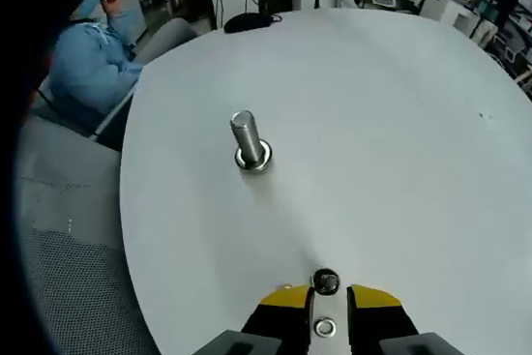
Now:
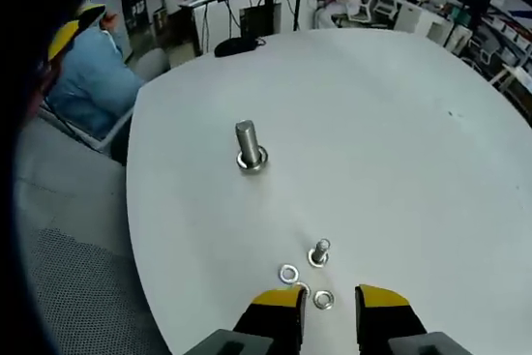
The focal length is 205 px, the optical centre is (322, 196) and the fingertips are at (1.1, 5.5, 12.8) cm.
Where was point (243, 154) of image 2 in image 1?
[242, 151]
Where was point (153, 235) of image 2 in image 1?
[146, 236]
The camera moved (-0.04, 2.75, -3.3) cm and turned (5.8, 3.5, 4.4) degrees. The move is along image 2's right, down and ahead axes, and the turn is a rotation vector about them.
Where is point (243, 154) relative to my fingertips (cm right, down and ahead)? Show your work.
In image 1: (242, 151)
Lens distortion: small
Corrected for the turn = (242, 151) rotated by (-5.8, -3.5, -4.4) degrees = (226, 178)
Shift in y = 178 − 154 = 24 px
Pixels from centre = 178 − 196 = -18 px
Depth = (focal length × move down − pixels from centre × move ahead) / shift = (205 × 2.75 − (-18) × (-3.3)) / 24 = (563.75 − 59.4) / 24 = 504.35 / 24 = 21.0 cm
Right of the camera ≈ -8.8 cm
Down from the camera ≈ -4.6 cm
Offset = (right, down, depth) − fingertips = (-8.8, -4.6, 21.0) − (1.1, 5.5, 12.8) = (-9.9, -10.1, 8.2) cm
Between the fingers? no
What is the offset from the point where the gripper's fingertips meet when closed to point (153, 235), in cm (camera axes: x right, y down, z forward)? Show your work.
In image 1: (146, 236)
Lens distortion: too large to triangulate
Depth ≈ 17.8 cm
Right of the camera ≈ -20.3 cm
Down from the camera ≈ 4.7 cm
Offset = (right, down, depth) − fingertips = (-20.3, 4.7, 17.8) − (1.1, 5.5, 12.8) = (-21.4, -0.8, 5.0) cm
Between the fingers? no
